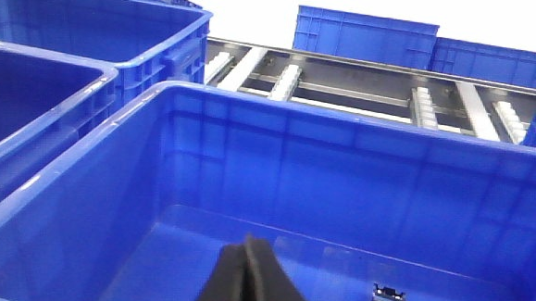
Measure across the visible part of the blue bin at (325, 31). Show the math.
Real size ~ 31.8 cm
Edge pixels: (297, 27), (432, 47)
Size in the image = sqrt((432 - 297)**2 + (47 - 27)**2) = 136 px
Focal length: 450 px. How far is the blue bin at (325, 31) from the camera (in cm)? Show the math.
Distance from the camera = focal length * real size / size in the image = 450 * 31.8 / 136 = 105.2 cm
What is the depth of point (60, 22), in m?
0.775
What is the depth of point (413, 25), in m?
1.045
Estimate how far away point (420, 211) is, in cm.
44.8
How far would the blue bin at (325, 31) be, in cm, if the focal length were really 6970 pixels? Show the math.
Distance from the camera = focal length * real size / size in the image = 6970 * 31.8 / 136 = 1629.8 cm
